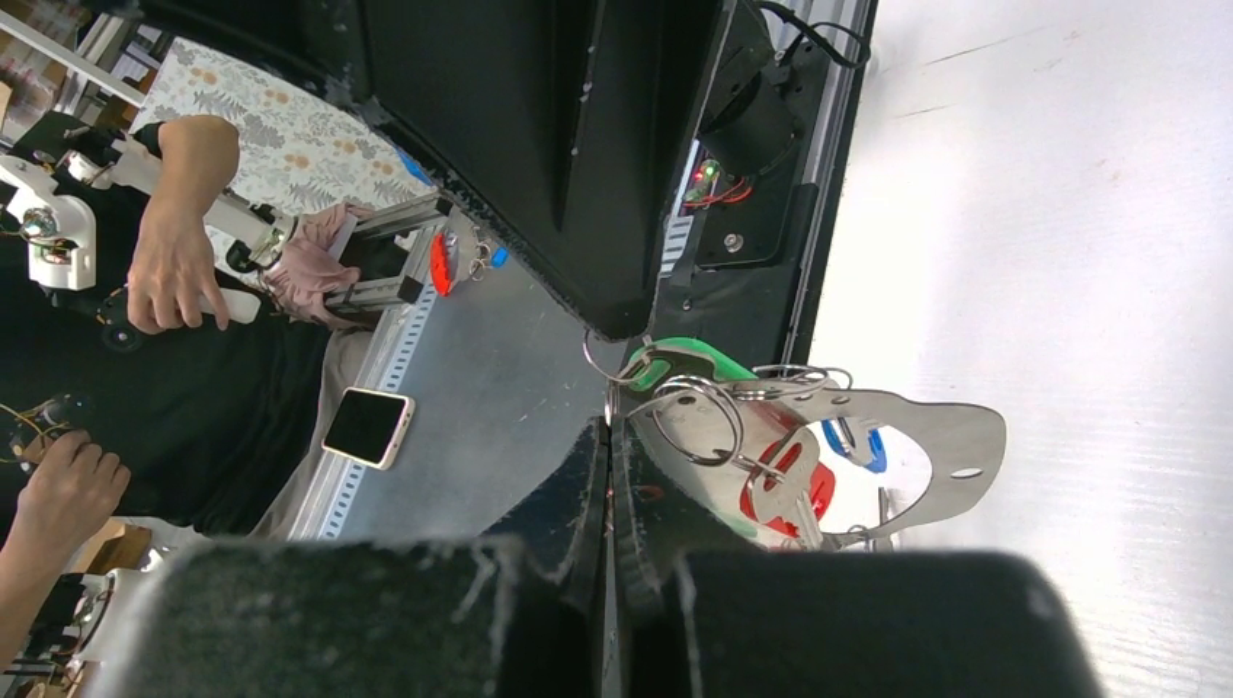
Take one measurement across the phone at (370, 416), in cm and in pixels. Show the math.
Physical span: about 7.7 cm
Edge pixels: (355, 459), (380, 393)
Span in the image = sqrt((380 - 355)^2 + (459 - 393)^2) = 71 px
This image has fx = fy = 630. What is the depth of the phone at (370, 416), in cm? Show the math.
Depth = focal length * physical span / span in the image = 630 * 7.7 / 71 = 68.3 cm
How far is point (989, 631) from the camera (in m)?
0.030
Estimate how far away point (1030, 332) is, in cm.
30.7
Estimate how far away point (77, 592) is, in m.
0.814
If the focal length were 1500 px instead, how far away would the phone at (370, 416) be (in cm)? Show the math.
Depth = focal length * physical span / span in the image = 1500 * 7.7 / 71 = 162.7 cm
